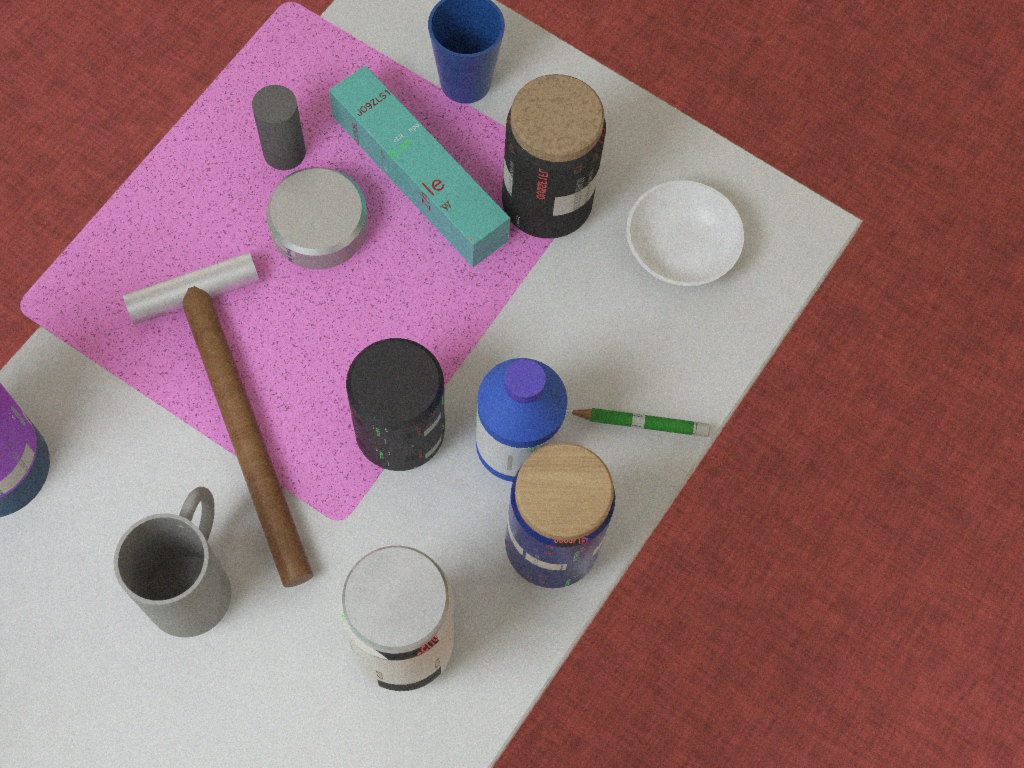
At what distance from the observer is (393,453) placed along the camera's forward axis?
3.728 ft

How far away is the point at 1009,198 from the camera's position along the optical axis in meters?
2.235

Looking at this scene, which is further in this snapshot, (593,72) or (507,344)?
(593,72)

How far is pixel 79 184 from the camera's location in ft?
7.169

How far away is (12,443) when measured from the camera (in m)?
1.082

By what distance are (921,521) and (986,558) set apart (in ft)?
0.331

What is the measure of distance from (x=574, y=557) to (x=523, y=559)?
0.054 meters

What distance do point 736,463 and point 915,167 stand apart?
57.5 centimetres

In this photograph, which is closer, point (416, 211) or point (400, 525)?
point (400, 525)

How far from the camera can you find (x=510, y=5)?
2.332 meters

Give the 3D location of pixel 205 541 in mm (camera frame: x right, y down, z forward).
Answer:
(-220, 113, 1039)

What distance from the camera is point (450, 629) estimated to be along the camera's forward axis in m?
1.033

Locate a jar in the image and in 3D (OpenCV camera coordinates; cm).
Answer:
[552, 155], at (3.2, -17.9, 113.3)

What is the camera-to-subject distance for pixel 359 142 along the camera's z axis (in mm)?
1284

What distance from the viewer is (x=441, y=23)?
1264mm

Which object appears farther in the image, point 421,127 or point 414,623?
point 421,127

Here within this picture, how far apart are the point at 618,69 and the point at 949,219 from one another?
56.3 centimetres

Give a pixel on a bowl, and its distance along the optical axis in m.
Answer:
[685, 233], 1.268 m

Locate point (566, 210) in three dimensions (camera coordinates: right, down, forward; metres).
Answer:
(0.046, -0.145, 1.215)
